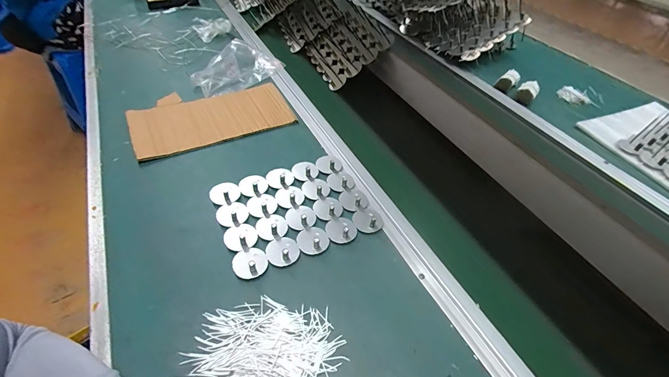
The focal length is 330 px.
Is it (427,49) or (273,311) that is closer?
(273,311)

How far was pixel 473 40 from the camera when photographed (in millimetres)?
895

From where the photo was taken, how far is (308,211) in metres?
0.50

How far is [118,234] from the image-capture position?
0.47 m

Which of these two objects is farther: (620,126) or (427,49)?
(427,49)

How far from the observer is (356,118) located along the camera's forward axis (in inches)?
33.33

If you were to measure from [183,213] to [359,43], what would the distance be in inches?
22.38

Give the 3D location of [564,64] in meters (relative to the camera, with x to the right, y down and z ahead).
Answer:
(0.649, -0.348, 0.929)

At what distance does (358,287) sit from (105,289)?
316mm

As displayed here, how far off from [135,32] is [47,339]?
0.86 meters

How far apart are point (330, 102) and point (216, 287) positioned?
540 mm

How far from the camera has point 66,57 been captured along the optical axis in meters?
1.37

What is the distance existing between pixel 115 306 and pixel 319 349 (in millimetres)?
248

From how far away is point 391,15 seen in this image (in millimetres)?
1116

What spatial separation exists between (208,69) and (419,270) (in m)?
0.62

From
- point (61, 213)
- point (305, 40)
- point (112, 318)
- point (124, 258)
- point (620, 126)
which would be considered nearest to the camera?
point (112, 318)

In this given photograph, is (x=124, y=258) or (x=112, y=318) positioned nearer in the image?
(x=112, y=318)

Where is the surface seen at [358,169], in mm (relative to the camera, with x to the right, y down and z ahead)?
(43, -34, 582)

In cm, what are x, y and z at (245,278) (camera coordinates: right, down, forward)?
(-11.4, 11.5, 42.1)

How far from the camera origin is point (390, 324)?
398mm

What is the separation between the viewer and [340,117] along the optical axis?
2.774ft

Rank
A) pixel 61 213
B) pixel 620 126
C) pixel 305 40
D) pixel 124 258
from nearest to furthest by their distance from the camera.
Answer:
1. pixel 124 258
2. pixel 620 126
3. pixel 305 40
4. pixel 61 213

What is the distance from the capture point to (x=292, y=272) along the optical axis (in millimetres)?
436
